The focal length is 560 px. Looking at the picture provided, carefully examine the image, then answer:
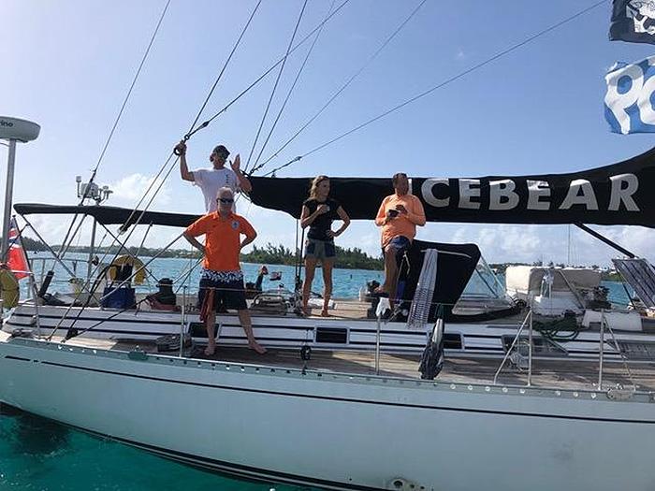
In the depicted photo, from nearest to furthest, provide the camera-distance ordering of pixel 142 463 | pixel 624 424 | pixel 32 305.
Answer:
pixel 624 424
pixel 142 463
pixel 32 305

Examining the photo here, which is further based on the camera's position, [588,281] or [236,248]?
[588,281]

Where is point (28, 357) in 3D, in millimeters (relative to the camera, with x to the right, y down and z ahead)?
(-2987, 1122, 5590)

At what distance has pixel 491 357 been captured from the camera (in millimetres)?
5809

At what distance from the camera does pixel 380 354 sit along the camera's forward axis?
5.79m

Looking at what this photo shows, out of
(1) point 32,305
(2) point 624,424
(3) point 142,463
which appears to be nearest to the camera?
(2) point 624,424

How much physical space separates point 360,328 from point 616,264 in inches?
121

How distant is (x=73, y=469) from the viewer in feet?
17.6

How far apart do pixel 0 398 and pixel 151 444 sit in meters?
1.97

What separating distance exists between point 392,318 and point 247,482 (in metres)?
2.13

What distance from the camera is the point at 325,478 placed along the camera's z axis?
470 cm

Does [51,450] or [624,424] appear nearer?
[624,424]

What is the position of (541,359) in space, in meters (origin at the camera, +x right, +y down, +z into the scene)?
(2.17, 1.16, 5.69)

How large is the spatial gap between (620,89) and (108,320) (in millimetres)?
6569

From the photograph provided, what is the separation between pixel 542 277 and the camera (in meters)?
6.92

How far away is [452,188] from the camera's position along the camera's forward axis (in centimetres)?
643

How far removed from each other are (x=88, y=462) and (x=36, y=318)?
1596mm

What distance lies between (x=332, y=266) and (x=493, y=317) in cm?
189

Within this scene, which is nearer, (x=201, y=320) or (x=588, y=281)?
(x=201, y=320)

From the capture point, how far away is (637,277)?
6359 millimetres

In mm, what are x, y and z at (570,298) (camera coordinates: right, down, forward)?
(2858, 628, 6586)

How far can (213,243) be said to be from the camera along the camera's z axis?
18.2ft

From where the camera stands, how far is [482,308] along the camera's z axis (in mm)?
7148
